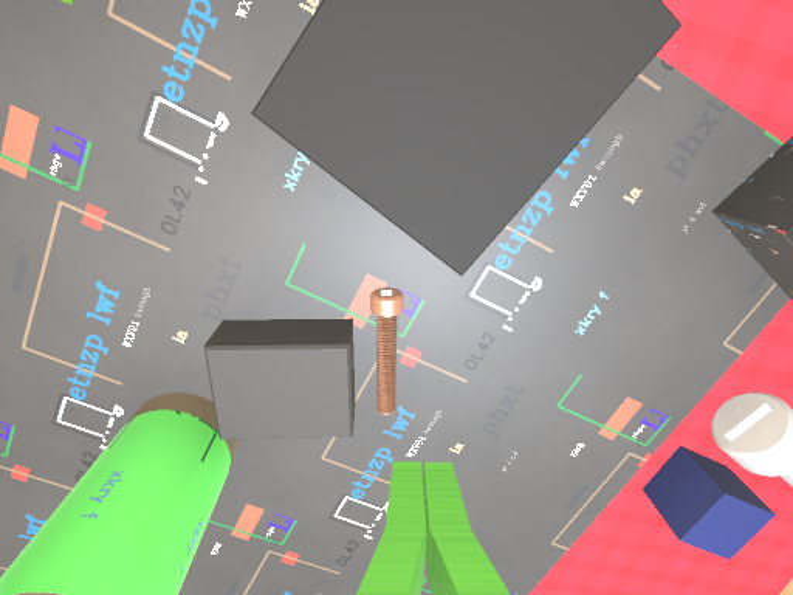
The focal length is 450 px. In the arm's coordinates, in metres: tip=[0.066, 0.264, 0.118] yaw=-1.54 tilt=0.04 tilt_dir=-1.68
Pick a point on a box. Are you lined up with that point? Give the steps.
Box: at (456, 103)
Spot straight below the gripper: (404, 349)
Gap right in the image ~ 0.011 m
Gap up in the image ~ 0.114 m
Image right, in the arm's axes = (cos(yaw), sin(yaw)) = (cos(-1.54), sin(-1.54)) = (0.031, -1.000)
Image up, in the arm's axes = (-sin(yaw), cos(yaw)) = (1.000, 0.031)
Move = gap right * image right + gap up * image up = 0.011 * (0.031, -1.000) + 0.114 * (1.000, 0.031) = (0.114, -0.007) m
New position = tip + move = (0.066, 0.264) + (0.114, -0.007) = (0.180, 0.257) m
Distance to move = sqrt(0.114**2 + (-0.007)**2) = 0.114 m
Lined up (within 0.02 m)? 0.114 >= 0.02, so no
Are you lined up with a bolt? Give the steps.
Bolt: at (386, 344)
Spot straight below the gripper: (404, 349)
Gap right in the image ~ -0.010 m
Gap up in the image ~ 0.009 m
Image right, in the arm's axes = (cos(yaw), sin(yaw)) = (cos(-1.54), sin(-1.54)) = (0.031, -1.000)
Image up, in the arm's axes = (-sin(yaw), cos(yaw)) = (1.000, 0.031)
Move = gap right * image right + gap up * image up = -0.010 * (0.031, -1.000) + 0.009 * (1.000, 0.031) = (0.009, 0.010) m
New position = tip + move = (0.066, 0.264) + (0.009, 0.010) = (0.075, 0.274) m
Distance to move = sqrt(0.009**2 + 0.010**2) = 0.013 m
Lined up (within 0.02 m)? 0.013 < 0.02, so yes
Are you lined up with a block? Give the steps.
Block: at (282, 378)
Spot straight below the gripper: (404, 349)
Gap right in the image ~ -0.056 m
Gap up in the image ~ 0.003 m
Image right, in the arm's axes = (cos(yaw), sin(yaw)) = (cos(-1.54), sin(-1.54)) = (0.031, -1.000)
Image up, in the arm's axes = (-sin(yaw), cos(yaw)) = (1.000, 0.031)
Move = gap right * image right + gap up * image up = -0.056 * (0.031, -1.000) + 0.003 * (1.000, 0.031) = (0.001, 0.056) m
New position = tip + move = (0.066, 0.264) + (0.001, 0.056) = (0.067, 0.320) m
Distance to move = sqrt(0.001**2 + 0.056**2) = 0.056 m
Lined up (within 0.02 m)? 0.056 >= 0.02, so no
